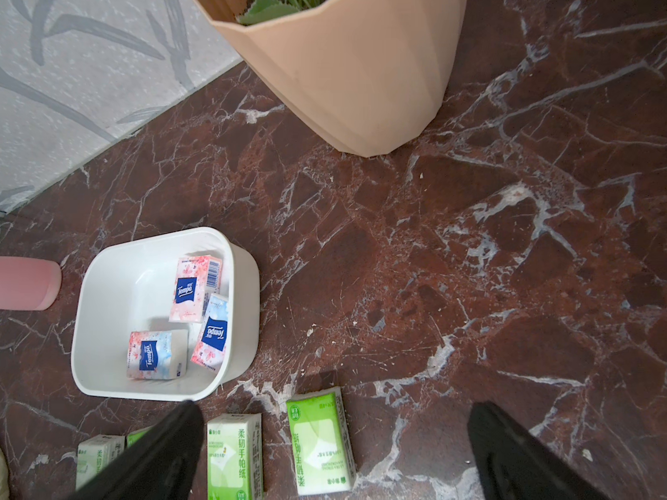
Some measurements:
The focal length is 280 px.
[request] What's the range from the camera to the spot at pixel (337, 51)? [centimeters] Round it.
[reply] 17 centimeters
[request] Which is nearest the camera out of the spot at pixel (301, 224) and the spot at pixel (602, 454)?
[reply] the spot at pixel (602, 454)
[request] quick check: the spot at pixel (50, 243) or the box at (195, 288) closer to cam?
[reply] the box at (195, 288)
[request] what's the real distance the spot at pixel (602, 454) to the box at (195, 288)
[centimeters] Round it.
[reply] 40 centimeters
